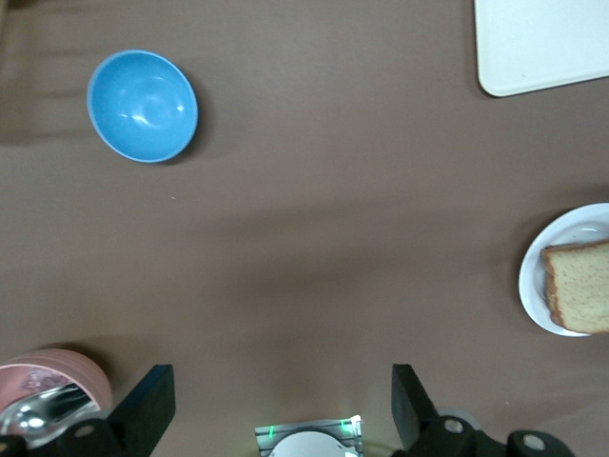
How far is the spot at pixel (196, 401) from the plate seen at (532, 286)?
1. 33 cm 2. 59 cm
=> 2
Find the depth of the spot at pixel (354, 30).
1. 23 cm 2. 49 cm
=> 2
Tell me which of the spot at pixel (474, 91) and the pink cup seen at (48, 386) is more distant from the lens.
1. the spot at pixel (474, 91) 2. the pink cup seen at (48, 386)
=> 2
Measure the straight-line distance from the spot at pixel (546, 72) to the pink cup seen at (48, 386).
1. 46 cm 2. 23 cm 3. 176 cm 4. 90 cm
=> 4
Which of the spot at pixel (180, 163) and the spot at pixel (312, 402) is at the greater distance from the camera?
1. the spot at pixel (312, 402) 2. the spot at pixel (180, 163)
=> 1
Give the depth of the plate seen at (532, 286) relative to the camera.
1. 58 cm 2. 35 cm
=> 1
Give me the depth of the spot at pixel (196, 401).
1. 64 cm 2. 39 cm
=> 1
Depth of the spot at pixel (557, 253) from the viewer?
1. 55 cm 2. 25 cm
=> 1
